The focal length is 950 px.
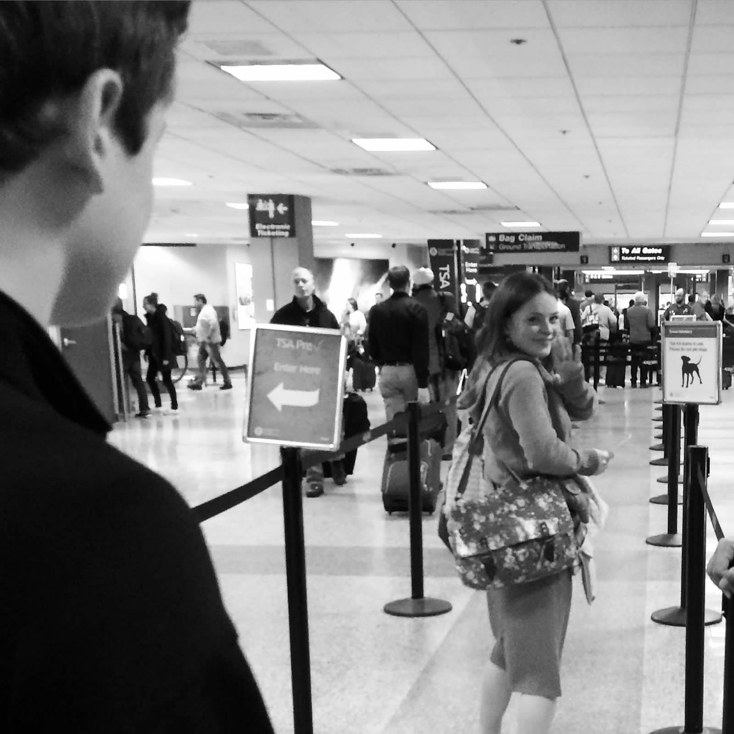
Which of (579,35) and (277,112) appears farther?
(277,112)

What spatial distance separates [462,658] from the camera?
13.3 feet

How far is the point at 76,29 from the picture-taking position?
513 mm

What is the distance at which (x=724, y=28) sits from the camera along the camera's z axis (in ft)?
19.3

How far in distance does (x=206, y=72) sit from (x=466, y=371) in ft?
15.7

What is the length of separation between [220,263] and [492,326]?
24.4 meters

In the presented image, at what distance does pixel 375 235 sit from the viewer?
26922mm

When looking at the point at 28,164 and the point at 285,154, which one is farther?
the point at 285,154

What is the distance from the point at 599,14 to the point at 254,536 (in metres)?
3.86

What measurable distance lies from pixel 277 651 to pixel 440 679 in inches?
30.8

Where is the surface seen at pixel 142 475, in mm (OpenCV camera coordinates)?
(-113, 55, 478)

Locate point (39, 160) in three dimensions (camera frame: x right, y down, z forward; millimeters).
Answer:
(-191, -120, 552)

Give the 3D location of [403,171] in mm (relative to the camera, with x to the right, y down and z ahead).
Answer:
(497, -2691, 13070)

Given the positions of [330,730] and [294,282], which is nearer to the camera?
[330,730]

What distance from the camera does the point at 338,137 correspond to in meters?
10.2

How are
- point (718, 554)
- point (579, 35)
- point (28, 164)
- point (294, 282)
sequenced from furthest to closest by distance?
point (294, 282) → point (579, 35) → point (718, 554) → point (28, 164)

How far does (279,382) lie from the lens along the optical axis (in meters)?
4.35

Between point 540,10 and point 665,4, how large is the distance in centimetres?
70

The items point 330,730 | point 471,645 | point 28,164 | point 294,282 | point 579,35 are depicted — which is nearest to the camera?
point 28,164

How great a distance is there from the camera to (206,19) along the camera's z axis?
577 cm

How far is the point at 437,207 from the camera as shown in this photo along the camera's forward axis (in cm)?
1833

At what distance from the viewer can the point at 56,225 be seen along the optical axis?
58 centimetres

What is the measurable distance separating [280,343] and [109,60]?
3.82 meters
